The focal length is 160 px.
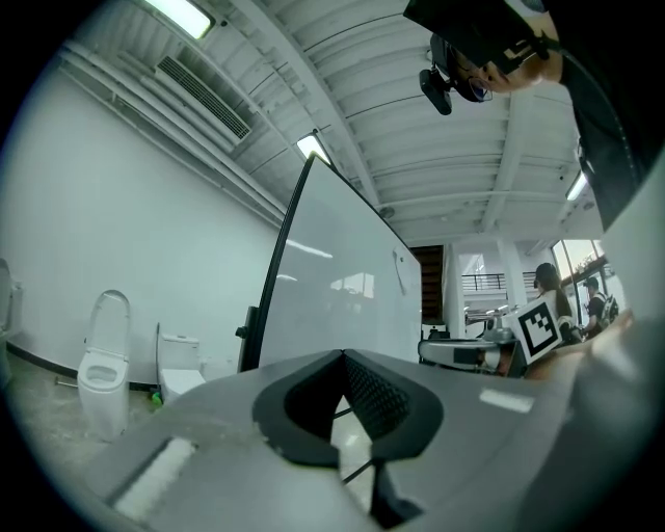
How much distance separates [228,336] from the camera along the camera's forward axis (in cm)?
168.9

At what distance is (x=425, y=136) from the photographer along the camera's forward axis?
1.155 metres

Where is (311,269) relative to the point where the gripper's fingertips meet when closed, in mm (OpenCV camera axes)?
(-76, -50, 324)

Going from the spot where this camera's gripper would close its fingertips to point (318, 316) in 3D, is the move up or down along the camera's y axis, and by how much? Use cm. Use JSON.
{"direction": "down", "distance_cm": 8.2}

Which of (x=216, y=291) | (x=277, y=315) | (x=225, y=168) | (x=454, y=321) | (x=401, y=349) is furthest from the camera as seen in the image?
(x=454, y=321)

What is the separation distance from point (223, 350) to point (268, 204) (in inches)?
79.33

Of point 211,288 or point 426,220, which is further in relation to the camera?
point 426,220

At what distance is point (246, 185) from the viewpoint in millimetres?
1660

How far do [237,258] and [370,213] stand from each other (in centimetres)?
188.3

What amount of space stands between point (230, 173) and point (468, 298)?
22.740 feet

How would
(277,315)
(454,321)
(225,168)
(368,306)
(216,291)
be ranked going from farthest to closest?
(454,321), (216,291), (225,168), (368,306), (277,315)

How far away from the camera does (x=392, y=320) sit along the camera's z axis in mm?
744

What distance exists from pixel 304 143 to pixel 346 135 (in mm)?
386

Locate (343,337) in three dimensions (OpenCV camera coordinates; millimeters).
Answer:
(26, 224, 488)

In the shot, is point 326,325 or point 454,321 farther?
point 454,321

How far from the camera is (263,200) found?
6.153 feet

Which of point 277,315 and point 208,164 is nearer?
point 277,315

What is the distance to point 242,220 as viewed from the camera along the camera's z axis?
196.0 centimetres

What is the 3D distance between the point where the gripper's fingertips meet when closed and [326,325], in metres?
0.357

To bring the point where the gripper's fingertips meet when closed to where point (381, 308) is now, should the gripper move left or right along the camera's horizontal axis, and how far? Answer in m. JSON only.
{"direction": "right", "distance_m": 0.200}

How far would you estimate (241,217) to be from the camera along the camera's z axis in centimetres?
194.5

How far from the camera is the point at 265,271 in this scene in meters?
2.231

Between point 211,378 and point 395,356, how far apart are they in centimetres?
214.3

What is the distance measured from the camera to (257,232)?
214.5 cm

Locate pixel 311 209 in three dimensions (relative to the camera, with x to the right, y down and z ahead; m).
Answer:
(-0.075, -0.182, 0.461)

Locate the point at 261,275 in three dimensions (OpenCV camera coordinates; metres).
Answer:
(-1.087, 0.107, 2.172)

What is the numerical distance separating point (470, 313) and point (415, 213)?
4.834 meters
